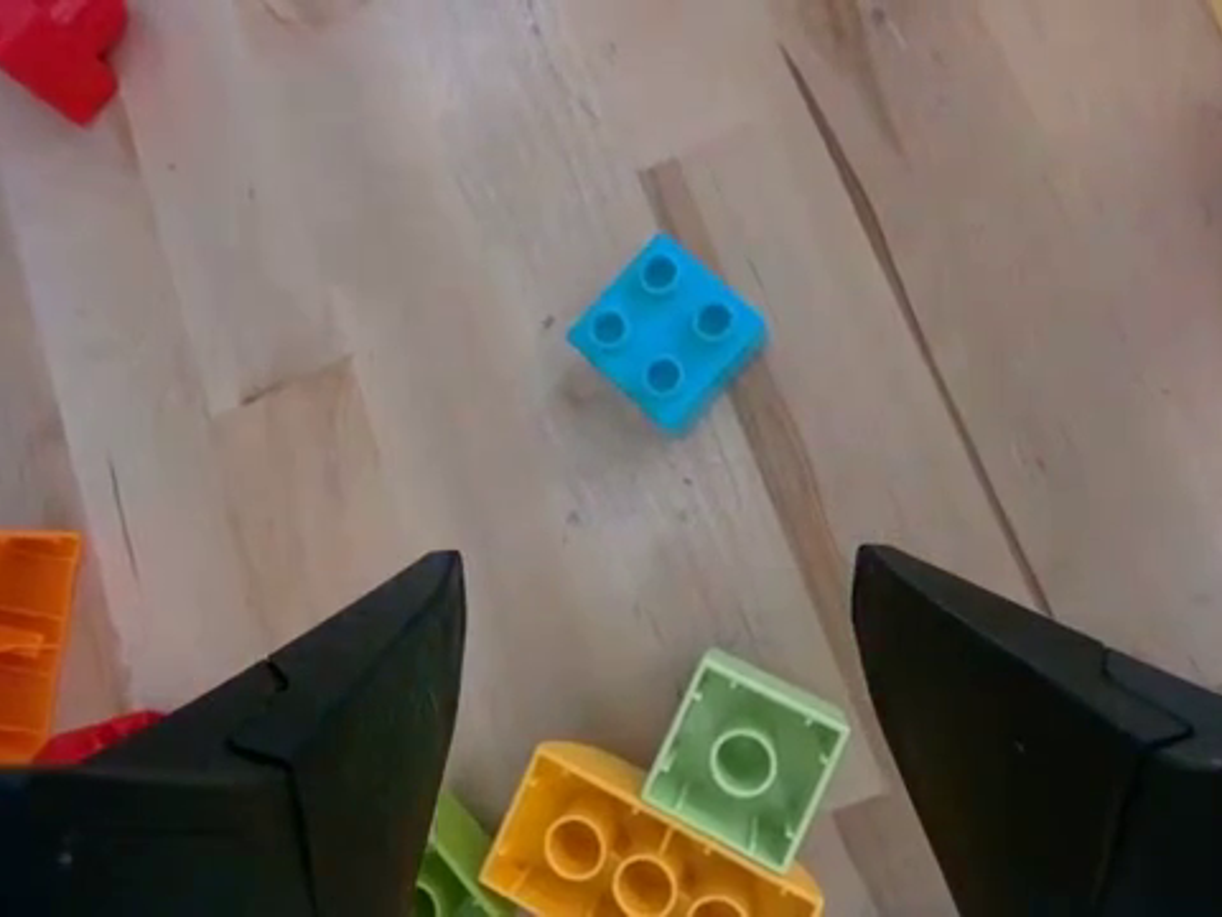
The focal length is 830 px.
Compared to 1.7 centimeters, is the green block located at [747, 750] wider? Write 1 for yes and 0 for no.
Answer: 1
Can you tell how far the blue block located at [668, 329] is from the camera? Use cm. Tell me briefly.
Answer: About 18.1 centimeters.
